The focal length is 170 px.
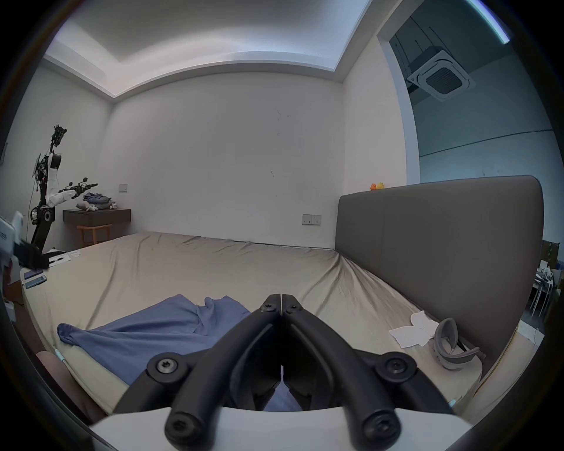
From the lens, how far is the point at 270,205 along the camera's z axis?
1.489 metres

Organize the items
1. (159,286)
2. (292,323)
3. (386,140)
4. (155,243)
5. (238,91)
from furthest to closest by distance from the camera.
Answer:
(238,91)
(155,243)
(386,140)
(159,286)
(292,323)

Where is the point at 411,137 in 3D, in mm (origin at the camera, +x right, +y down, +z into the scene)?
(721, -493, 656)

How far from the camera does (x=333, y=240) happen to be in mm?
1551

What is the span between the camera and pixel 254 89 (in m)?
1.342

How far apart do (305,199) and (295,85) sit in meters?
1.260

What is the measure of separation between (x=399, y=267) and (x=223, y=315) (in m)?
0.746

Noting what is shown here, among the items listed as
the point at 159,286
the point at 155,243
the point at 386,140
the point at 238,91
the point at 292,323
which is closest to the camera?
the point at 292,323

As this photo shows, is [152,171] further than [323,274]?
Yes

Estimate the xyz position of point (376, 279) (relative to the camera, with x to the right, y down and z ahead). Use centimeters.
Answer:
(50.8, 28.7, 78.0)

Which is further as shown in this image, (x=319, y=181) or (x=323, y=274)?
(x=319, y=181)

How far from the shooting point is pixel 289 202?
1494 millimetres

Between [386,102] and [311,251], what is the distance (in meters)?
1.254

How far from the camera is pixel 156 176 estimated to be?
1.381 metres

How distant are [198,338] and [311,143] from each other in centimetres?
162.3

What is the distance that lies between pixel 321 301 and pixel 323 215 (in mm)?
1041

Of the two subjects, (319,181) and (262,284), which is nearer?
(262,284)

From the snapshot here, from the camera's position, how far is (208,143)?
138.6cm

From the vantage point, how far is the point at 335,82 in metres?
1.369

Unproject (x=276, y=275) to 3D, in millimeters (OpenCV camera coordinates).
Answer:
(-26, 251, 824)

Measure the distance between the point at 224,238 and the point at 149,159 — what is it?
1.249 m

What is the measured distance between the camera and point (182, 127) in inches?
52.75

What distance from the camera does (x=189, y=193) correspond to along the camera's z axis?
4.696 feet
